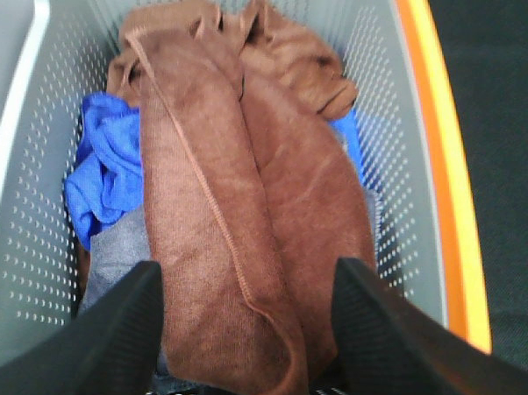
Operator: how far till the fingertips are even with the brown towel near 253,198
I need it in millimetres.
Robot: The gripper's remaining advance to be level with the brown towel near 253,198 is 196 mm.
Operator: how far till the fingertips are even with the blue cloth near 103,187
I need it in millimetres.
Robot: The gripper's remaining advance to be level with the blue cloth near 103,187 is 225 mm.
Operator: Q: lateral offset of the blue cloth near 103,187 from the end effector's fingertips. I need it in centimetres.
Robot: In the left-right direction, the blue cloth near 103,187 is displaced from the claw by 11.1 cm to the left.
